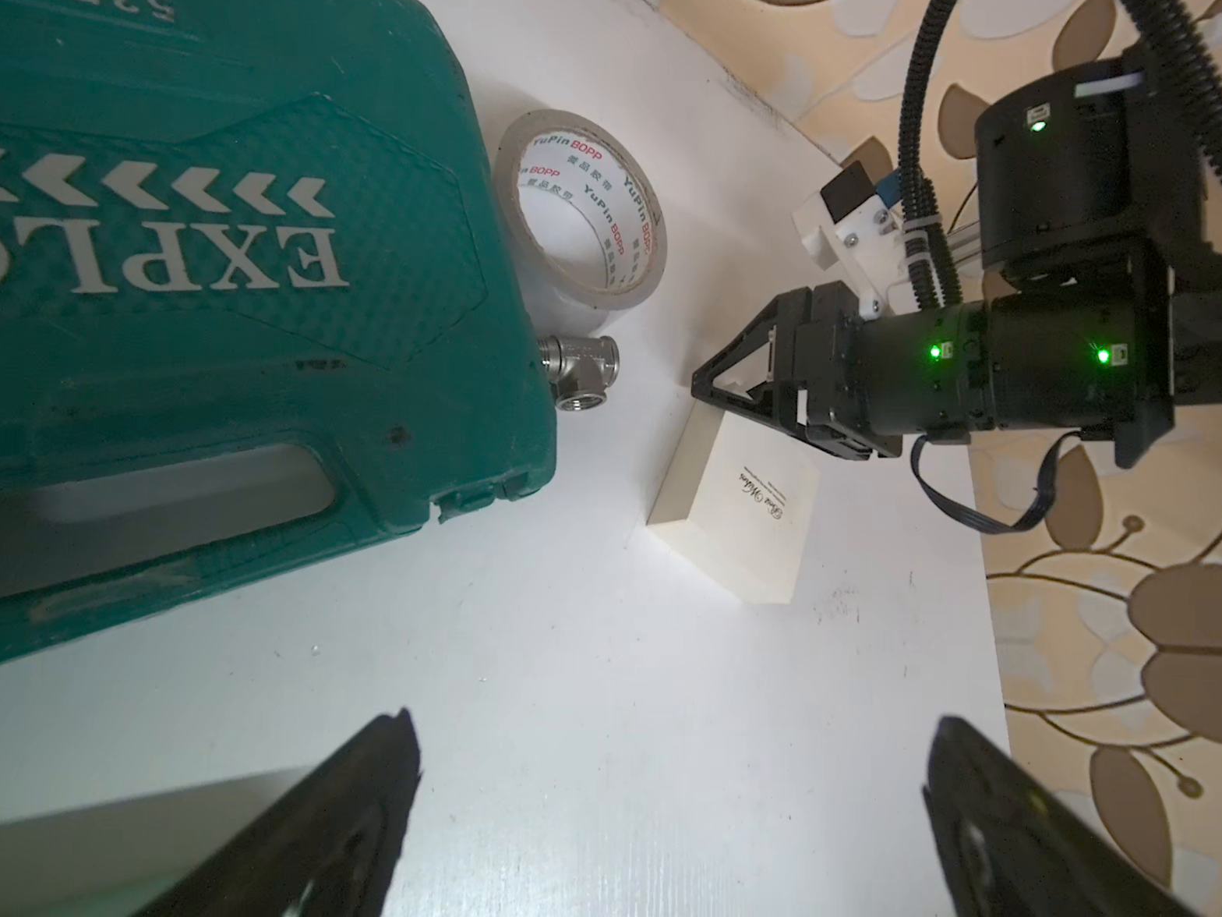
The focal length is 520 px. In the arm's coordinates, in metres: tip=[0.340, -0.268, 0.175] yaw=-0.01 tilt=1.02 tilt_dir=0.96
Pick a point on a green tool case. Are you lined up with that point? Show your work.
Green tool case: pixel (217, 265)
Spot straight below the gripper: (403, 681)
Error right in the image ≈ -0.081 m
Error up in the image ≈ 0.111 m
Image right, in the arm's axes = (cos(yaw), sin(yaw)) = (cos(-0.01), sin(-0.01)) = (1.000, -0.010)
Image up, in the arm's axes = (-sin(yaw), cos(yaw)) = (0.010, 1.000)
Move = error right * image right + error up * image up = -0.081 * (1.000, -0.010) + 0.111 * (0.010, 1.000) = (-0.080, 0.112) m
Target = tip + move = (0.340, -0.268) + (-0.080, 0.112) = (0.260, -0.156) m
Length of the move = sqrt((-0.080)^2 + 0.112^2) = 0.138 m
Lined up (within 0.02 m)? 0.138 >= 0.02, so no
